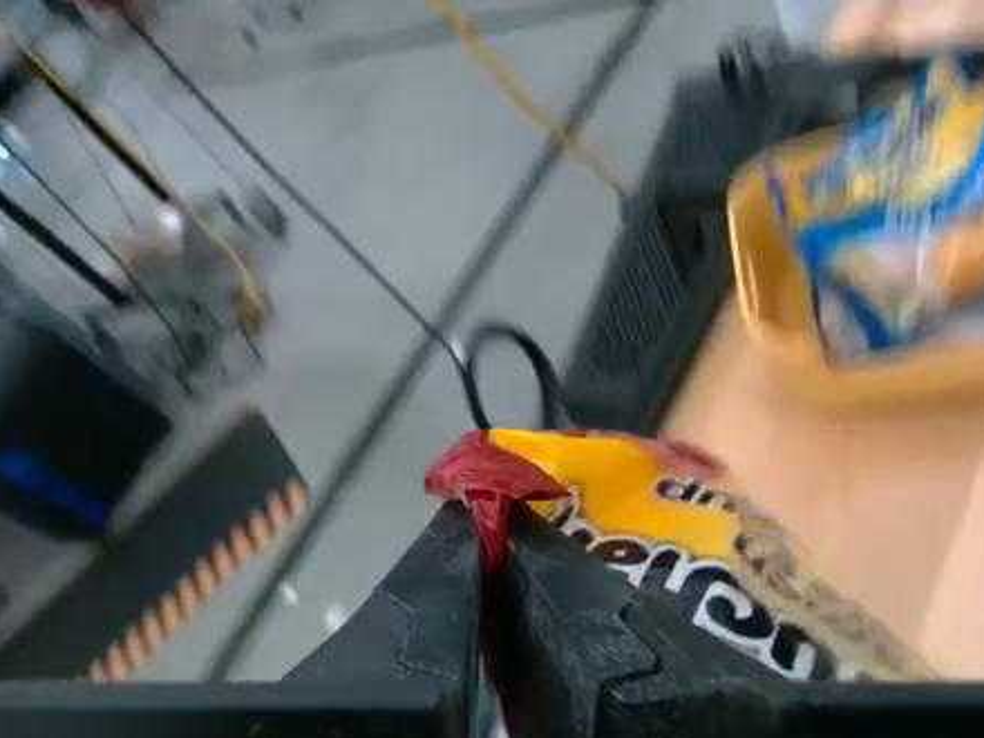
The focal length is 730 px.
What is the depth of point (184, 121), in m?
3.936
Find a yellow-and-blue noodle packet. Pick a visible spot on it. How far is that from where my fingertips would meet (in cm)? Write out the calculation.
Where the fingertips would meet: pixel (497, 536), depth ~ 11.0 cm
Yellow-and-blue noodle packet: pixel (940, 222), depth ~ 32.9 cm
Ahead = object depth - fingertip depth = 32.9 - 11.0 = 21.9 cm
Right of the fingertips ~ 22.3 cm
Down from the fingertips ~ -10.5 cm
Distance = sqrt(ahead**2 + right**2 + down**2) = sqrt(21.9**2 + 22.3**2 + (-10.5)**2) = 33.0 cm
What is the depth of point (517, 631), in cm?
8.1
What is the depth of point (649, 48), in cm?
210.2
